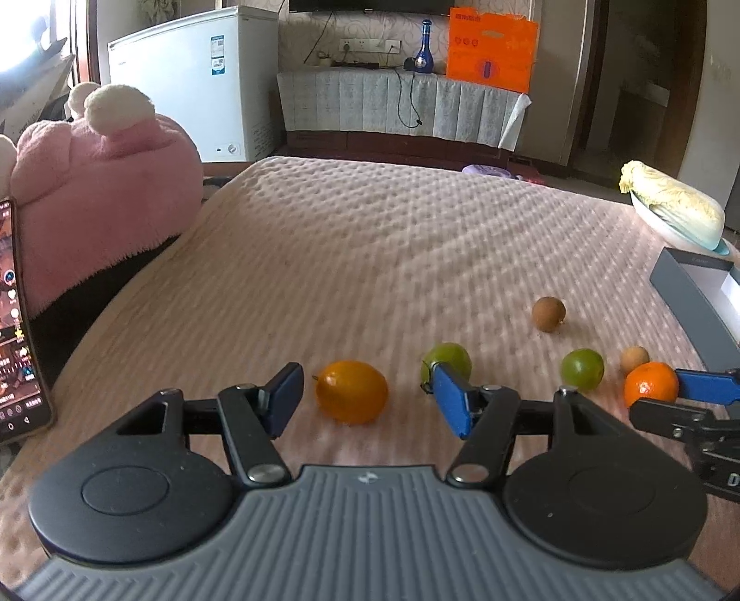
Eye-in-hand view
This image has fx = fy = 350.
Query: From the viewpoint of this shot, is the point at (466, 314) under 20 inches away? Answer yes or no.
Result: yes
Query: Between the point at (604, 317) and the point at (310, 58), which is at greater depth?
Result: It would be the point at (310, 58).
Query: Compare the point at (502, 391) with the point at (315, 477): which one is closer to the camera?
Result: The point at (315, 477) is the nearer one.
Query: Estimate depth: the point at (497, 159).
Result: 61.7 inches from the camera.
Query: Next, the distance between the point at (497, 159) and the point at (310, 58).
Result: approx 48.1 inches
Query: Looking at this photo, what's the depth of the point at (154, 516)?
Result: Around 1.6 inches.
